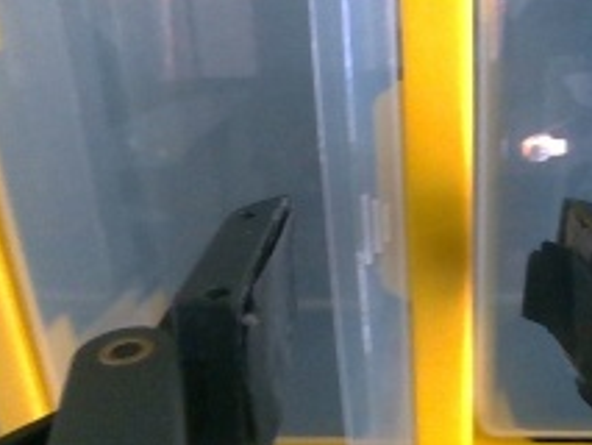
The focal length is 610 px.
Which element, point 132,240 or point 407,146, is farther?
point 132,240

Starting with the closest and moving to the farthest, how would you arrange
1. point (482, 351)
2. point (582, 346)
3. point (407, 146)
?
point (582, 346)
point (407, 146)
point (482, 351)

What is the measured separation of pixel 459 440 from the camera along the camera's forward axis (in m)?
0.124

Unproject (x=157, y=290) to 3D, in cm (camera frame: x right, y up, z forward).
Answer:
(-2.9, -1.4, 13.1)

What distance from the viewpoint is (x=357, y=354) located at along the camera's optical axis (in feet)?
0.368

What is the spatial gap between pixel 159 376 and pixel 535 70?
0.087 m

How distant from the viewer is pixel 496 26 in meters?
0.106

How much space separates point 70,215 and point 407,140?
71mm

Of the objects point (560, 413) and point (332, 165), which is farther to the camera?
point (560, 413)

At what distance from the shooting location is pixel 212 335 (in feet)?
0.240

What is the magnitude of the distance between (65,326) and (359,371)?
0.217 feet

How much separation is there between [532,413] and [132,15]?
0.114 metres

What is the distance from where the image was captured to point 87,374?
67 millimetres

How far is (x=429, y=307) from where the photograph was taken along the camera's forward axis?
0.115 m

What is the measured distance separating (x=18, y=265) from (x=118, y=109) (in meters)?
0.040

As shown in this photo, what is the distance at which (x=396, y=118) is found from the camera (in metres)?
0.101

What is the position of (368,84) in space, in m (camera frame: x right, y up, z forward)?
(0.012, 0.023, 0.098)

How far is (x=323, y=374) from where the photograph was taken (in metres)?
0.125

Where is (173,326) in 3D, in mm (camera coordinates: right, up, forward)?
(-14, -12, 74)

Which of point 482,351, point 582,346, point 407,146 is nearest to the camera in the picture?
point 582,346

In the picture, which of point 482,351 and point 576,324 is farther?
point 482,351

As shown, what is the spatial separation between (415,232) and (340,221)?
0.016 m

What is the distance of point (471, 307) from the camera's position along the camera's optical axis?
0.375 ft
